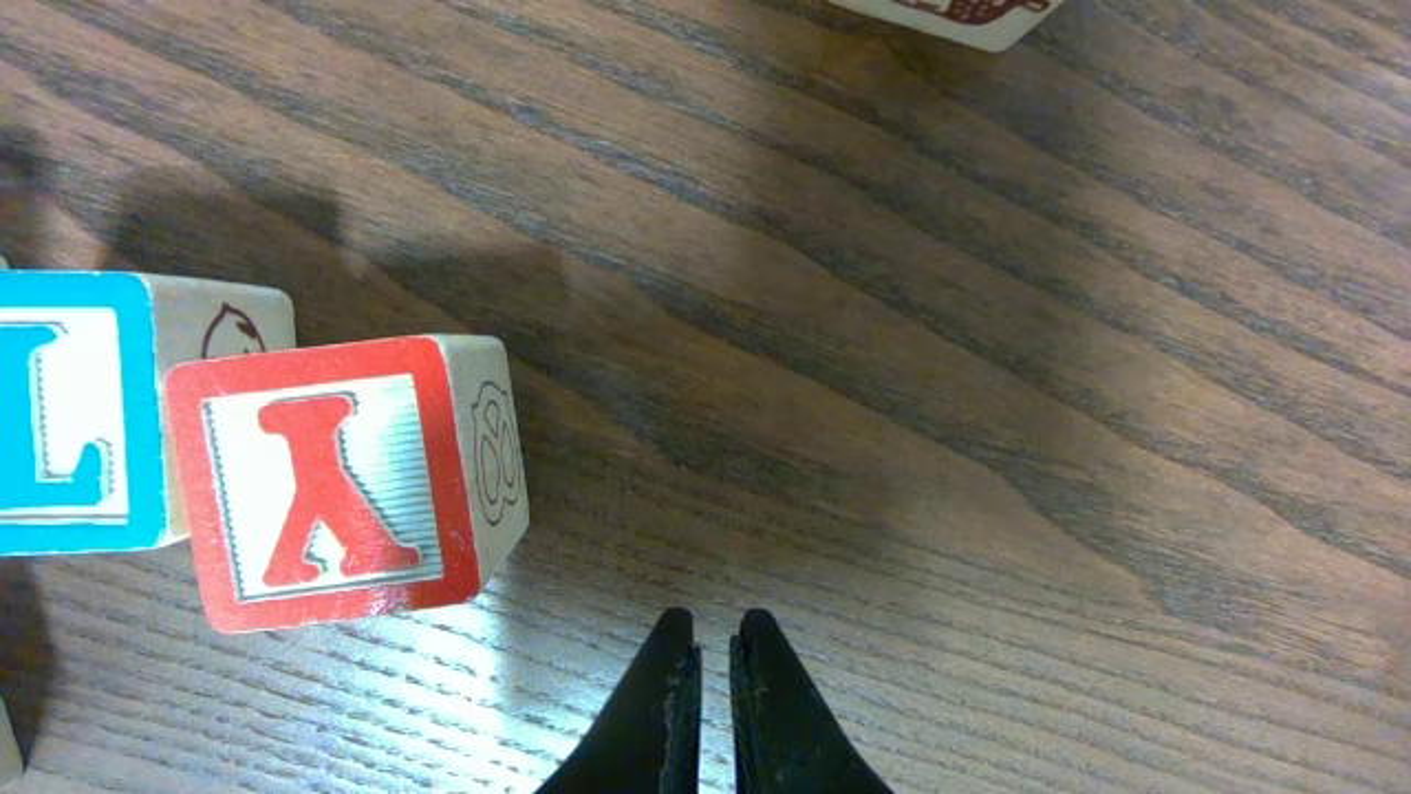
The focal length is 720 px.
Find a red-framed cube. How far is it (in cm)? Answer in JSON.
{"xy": [349, 459], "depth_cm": 7.7}
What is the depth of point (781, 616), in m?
0.113
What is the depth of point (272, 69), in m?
0.102
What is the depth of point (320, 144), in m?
0.103
